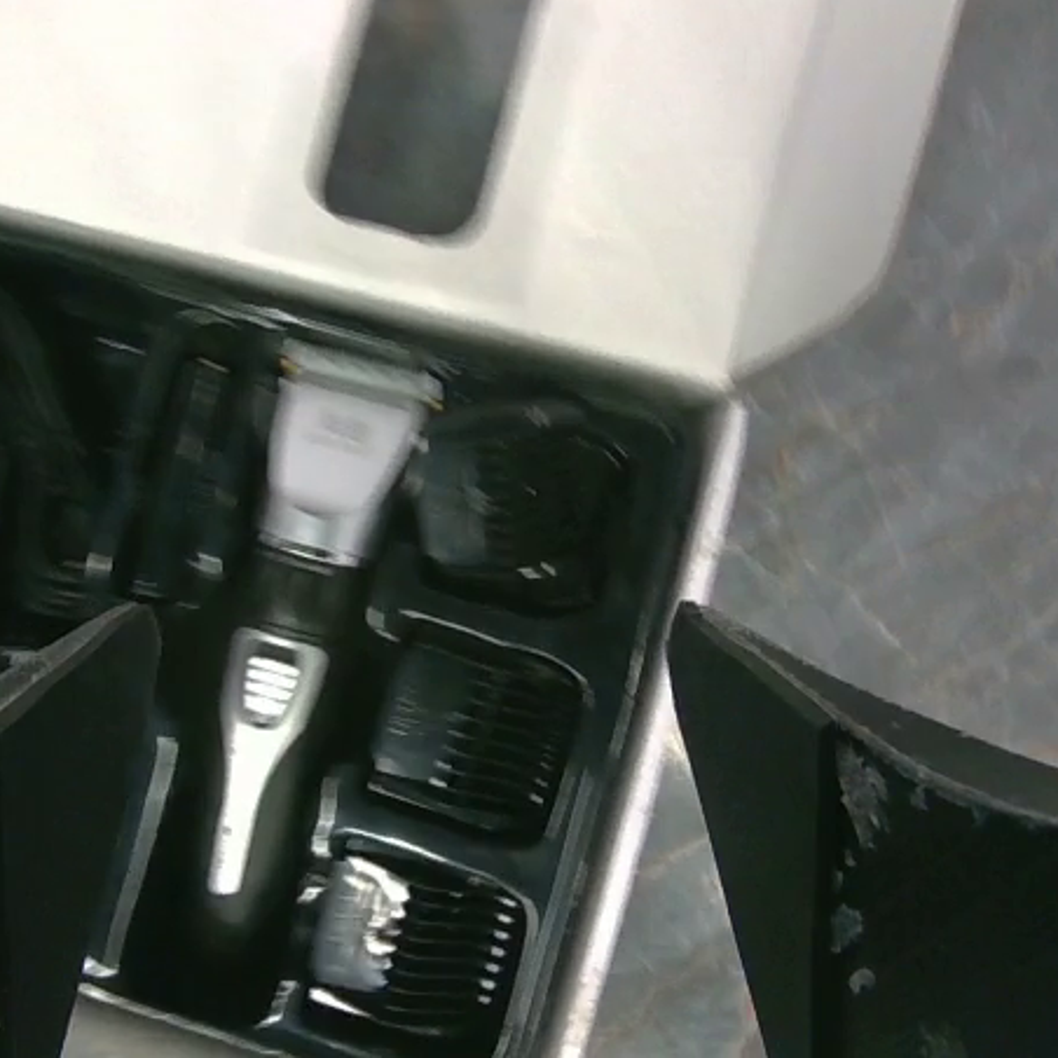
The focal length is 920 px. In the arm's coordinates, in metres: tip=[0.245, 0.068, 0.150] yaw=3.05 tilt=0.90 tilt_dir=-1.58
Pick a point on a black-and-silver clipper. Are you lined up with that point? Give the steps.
Black-and-silver clipper: pixel (277, 684)
Where the gripper would land if lowered vertically: (454, 586)
Gap right in the image ≈ -0.047 m
Gap up in the image ≈ -0.026 m
Image right, in the arm's axes = (cos(yaw), sin(yaw)) = (cos(3.05), sin(3.05)) = (-0.996, 0.091)
Image up, in the arm's axes = (-sin(yaw), cos(yaw)) = (-0.091, -0.996)
Move = gap right * image right + gap up * image up = -0.047 * (-0.996, 0.091) + (-0.026) * (-0.091, -0.996) = (0.049, 0.022) m
New position = tip + move = (0.245, 0.068) + (0.049, 0.022) = (0.294, 0.090) m
Length of the move = sqrt(0.049^2 + 0.022^2) = 0.054 m
Lined up (within 0.02 m)? 0.054 >= 0.02, so no
